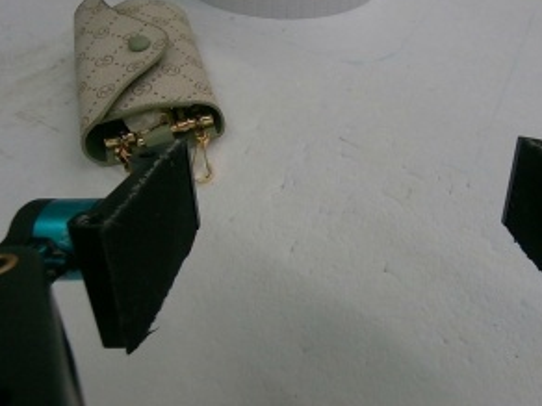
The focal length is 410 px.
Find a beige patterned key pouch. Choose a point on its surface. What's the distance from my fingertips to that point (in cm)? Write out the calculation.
Where the fingertips would meet: pixel (350, 206), depth: about 11.2 cm
Beige patterned key pouch: pixel (147, 104), depth: about 17.3 cm
Forward = object depth - fingertip depth = 17.3 - 11.2 = 6.1 cm
Right of the fingertips: about -8.2 cm
Down from the fingertips: about -4.0 cm
Straight-line distance = sqrt(forward^2 + right^2 + down^2) = sqrt(6.1^2 + (-8.2)^2 + (-4.0)^2) = 11.0 cm
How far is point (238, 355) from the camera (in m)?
0.133
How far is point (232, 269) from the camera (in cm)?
15.3
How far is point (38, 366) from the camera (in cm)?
4.7
